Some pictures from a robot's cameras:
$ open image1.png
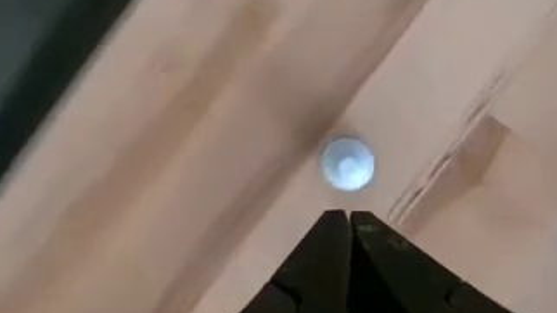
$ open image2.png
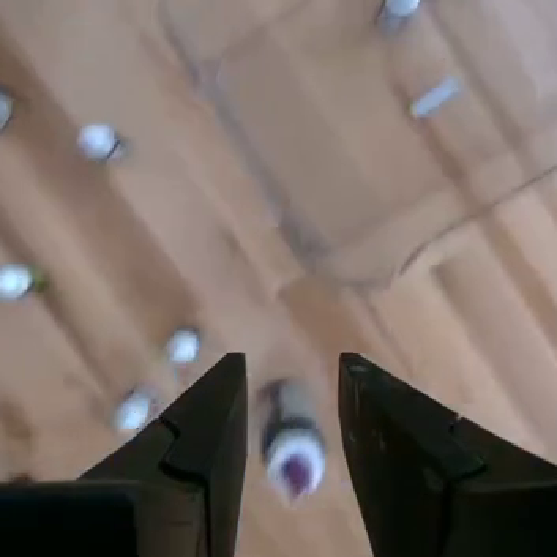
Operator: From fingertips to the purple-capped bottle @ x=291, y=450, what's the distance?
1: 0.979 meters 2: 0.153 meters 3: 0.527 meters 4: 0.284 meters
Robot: 2
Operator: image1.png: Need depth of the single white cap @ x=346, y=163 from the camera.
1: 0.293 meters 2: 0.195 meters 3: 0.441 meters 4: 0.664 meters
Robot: 2
